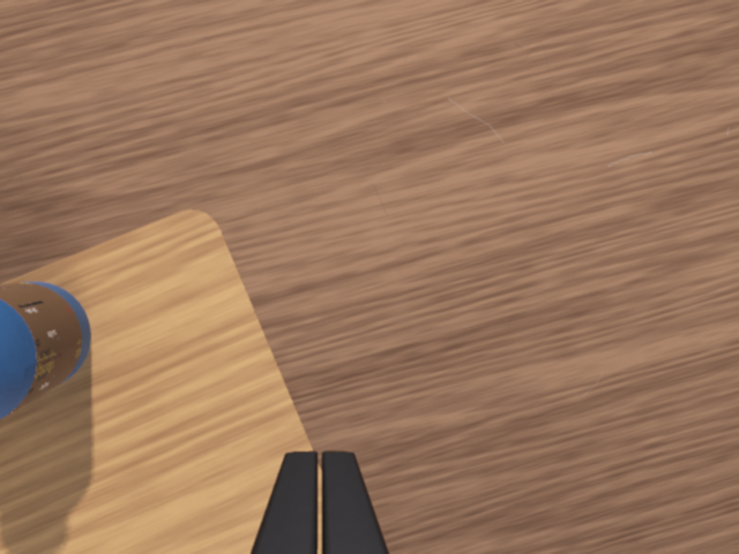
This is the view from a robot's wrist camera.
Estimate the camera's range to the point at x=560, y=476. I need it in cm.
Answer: approximately 35.5 cm
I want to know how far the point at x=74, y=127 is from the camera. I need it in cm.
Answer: approximately 31.8 cm
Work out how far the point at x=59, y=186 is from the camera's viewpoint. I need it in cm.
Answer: approximately 31.8 cm
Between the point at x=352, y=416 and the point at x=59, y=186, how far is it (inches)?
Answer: approximately 7.2 in
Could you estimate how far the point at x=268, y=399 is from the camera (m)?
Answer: approximately 0.334 m
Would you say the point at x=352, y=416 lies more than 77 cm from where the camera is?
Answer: no
